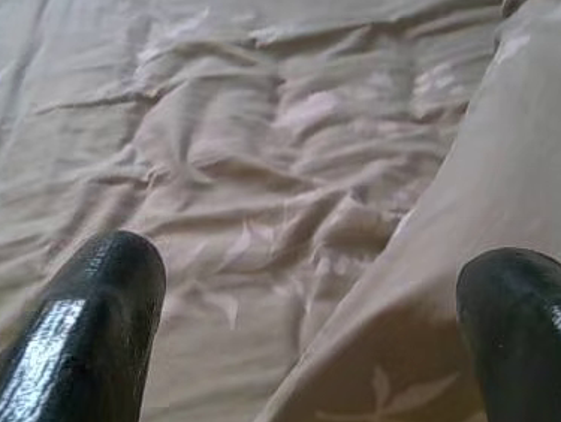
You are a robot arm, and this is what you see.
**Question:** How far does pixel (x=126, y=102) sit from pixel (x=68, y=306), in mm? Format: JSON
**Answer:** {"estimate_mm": 609}

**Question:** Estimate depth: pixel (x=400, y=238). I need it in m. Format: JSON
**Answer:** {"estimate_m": 0.408}

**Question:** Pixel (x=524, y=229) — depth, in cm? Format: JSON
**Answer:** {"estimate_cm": 33.7}

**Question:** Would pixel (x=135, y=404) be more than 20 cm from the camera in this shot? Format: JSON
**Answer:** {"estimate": false}

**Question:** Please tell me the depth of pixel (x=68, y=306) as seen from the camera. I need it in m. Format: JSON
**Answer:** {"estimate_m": 0.071}

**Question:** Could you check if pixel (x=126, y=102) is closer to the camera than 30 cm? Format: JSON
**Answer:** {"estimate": false}

